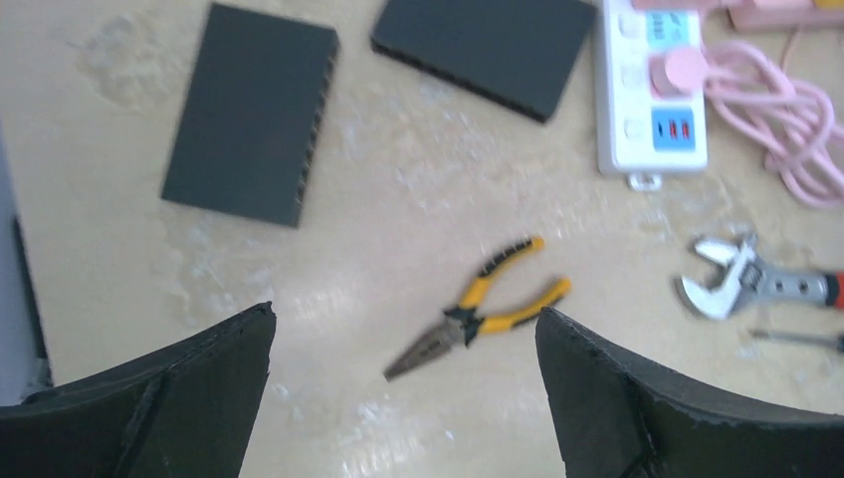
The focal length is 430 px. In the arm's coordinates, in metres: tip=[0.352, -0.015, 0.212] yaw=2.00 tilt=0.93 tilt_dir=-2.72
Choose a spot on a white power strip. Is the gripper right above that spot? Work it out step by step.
White power strip: pixel (652, 126)
Where the gripper would land: (412, 294)
Offset right in the image: about 0.186 m
Offset up in the image: about 0.132 m
Image right, in the arm's axes = (cos(yaw), sin(yaw)) = (cos(2.00), sin(2.00)) = (-0.416, 0.909)
Image up, in the arm's axes = (-sin(yaw), cos(yaw)) = (-0.909, -0.416)
Move = offset right * image right + offset up * image up = 0.186 * (-0.416, 0.909) + 0.132 * (-0.909, -0.416) = (-0.197, 0.114) m
New position = tip + move = (0.352, -0.015) + (-0.197, 0.114) = (0.155, 0.099) m
Length of the move = sqrt((-0.197)^2 + 0.114^2) = 0.228 m
Lined up (within 0.02 m)? 0.228 >= 0.02, so no
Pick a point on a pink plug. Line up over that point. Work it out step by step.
Pink plug: pixel (678, 67)
Where the gripper would land: (412, 294)
Offset right in the image: about 0.198 m
Offset up in the image: about 0.172 m
Image right, in the arm's axes = (cos(yaw), sin(yaw)) = (cos(2.00), sin(2.00)) = (-0.416, 0.909)
Image up, in the arm's axes = (-sin(yaw), cos(yaw)) = (-0.909, -0.416)
Move = offset right * image right + offset up * image up = 0.198 * (-0.416, 0.909) + 0.172 * (-0.909, -0.416) = (-0.239, 0.108) m
New position = tip + move = (0.352, -0.015) + (-0.239, 0.108) = (0.113, 0.093) m
Length of the move = sqrt((-0.239)^2 + 0.108^2) = 0.262 m
Lined up before moving (within 0.02 m)? 0.262 >= 0.02, so no
